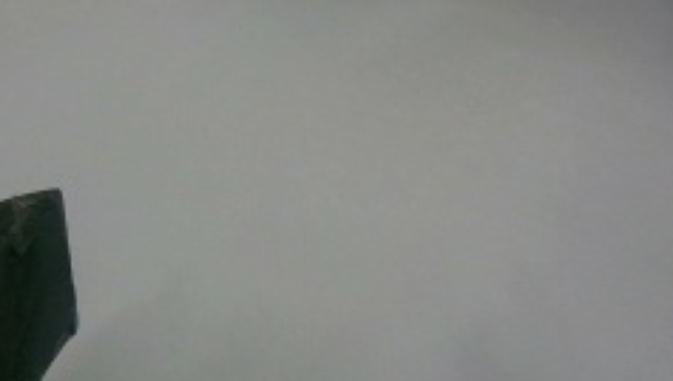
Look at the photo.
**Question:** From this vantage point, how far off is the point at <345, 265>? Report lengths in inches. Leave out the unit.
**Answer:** 7.4

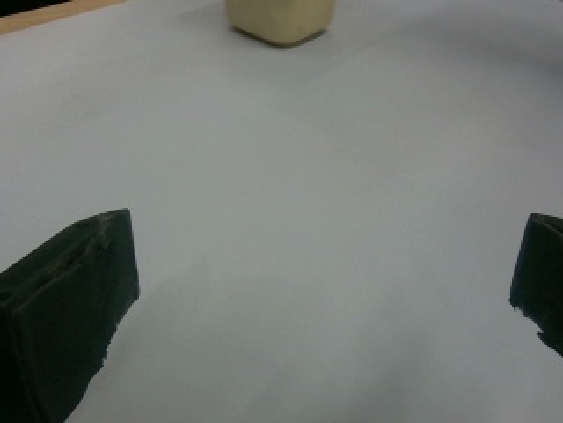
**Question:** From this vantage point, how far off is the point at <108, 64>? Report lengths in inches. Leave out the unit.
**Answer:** 12.0

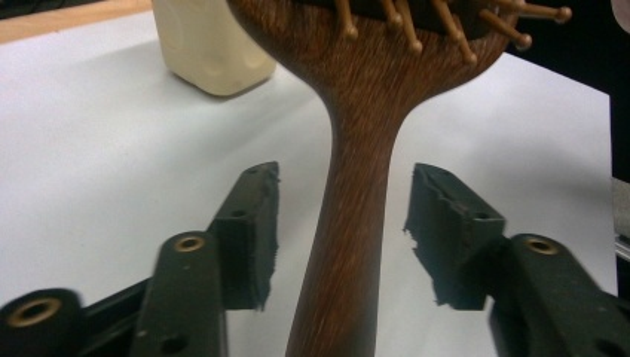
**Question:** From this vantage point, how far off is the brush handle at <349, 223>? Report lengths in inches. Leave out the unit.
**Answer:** 3.2

